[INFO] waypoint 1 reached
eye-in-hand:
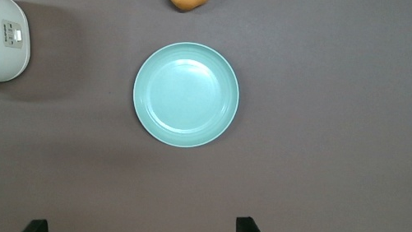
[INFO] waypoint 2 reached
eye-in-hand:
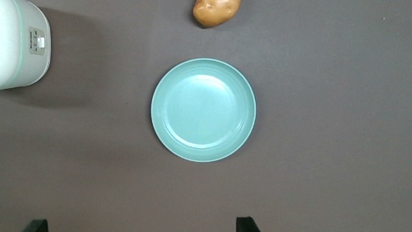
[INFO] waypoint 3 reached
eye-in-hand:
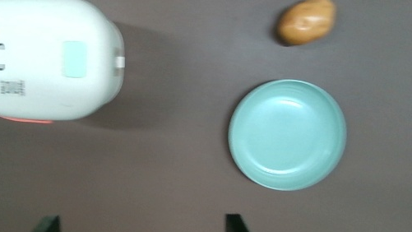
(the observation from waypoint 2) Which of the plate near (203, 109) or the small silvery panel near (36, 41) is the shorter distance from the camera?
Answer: The small silvery panel.
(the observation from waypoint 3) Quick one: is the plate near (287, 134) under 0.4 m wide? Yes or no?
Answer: Yes.
